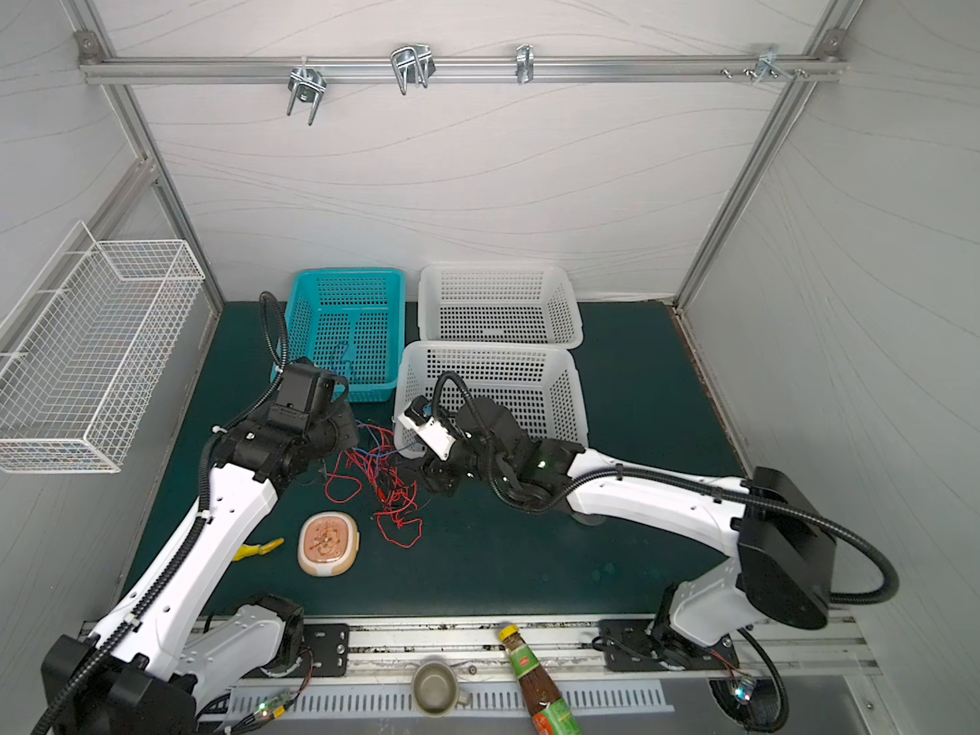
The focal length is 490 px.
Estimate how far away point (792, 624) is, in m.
0.465
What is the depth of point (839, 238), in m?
0.822
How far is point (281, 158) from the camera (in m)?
0.979
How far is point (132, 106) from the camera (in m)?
0.877
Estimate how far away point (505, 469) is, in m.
0.613
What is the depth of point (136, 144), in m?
0.920
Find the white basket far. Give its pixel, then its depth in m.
(527, 304), 1.233 m
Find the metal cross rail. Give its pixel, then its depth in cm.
(92, 70), 78.9 cm
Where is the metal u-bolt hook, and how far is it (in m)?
(307, 83), 0.833 m
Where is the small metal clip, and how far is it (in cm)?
(525, 68), 80.0 cm
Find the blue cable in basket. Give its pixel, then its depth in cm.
(358, 354), 113.4 cm
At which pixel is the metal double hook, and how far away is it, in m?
(414, 64), 0.787 m
